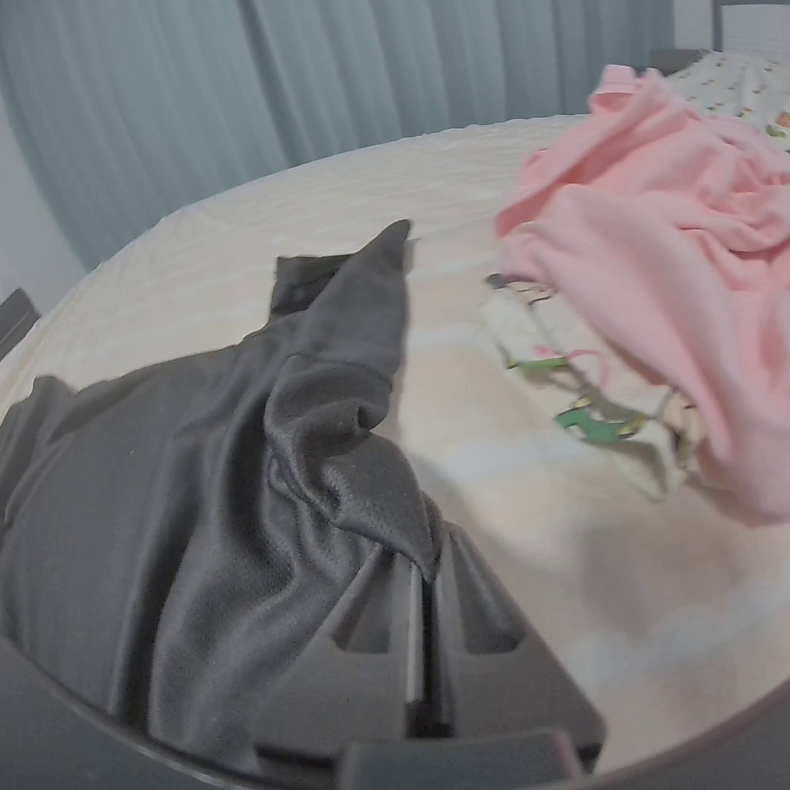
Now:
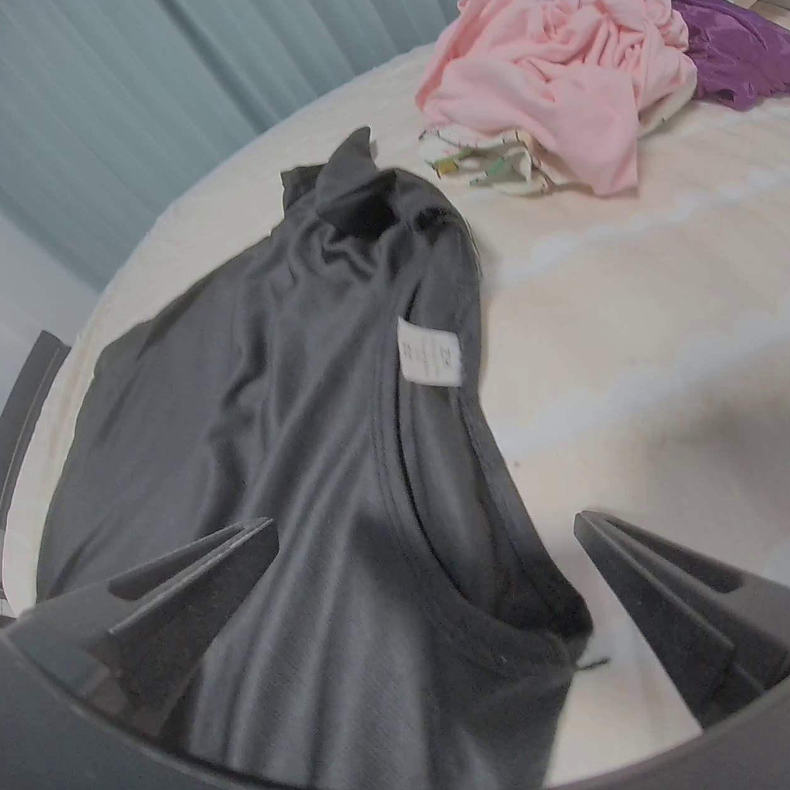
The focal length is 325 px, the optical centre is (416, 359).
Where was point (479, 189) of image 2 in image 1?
[578, 442]
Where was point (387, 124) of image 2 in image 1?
[433, 219]
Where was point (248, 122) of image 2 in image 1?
[281, 147]
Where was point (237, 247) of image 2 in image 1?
[202, 331]
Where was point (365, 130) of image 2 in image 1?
[404, 225]
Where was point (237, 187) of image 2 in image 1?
[240, 227]
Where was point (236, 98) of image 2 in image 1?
[278, 122]
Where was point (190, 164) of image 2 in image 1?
[214, 173]
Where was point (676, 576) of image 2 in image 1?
on the gripper
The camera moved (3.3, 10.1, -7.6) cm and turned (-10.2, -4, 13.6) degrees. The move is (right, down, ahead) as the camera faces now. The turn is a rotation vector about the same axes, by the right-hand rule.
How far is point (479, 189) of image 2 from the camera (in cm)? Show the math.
Match in image 1: (578, 442)
Lens distortion: too large to triangulate
Estimated depth: about 19.3 cm
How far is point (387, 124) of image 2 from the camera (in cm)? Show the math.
Match in image 1: (433, 219)
Lens distortion: too large to triangulate
Estimated depth: about 35.5 cm
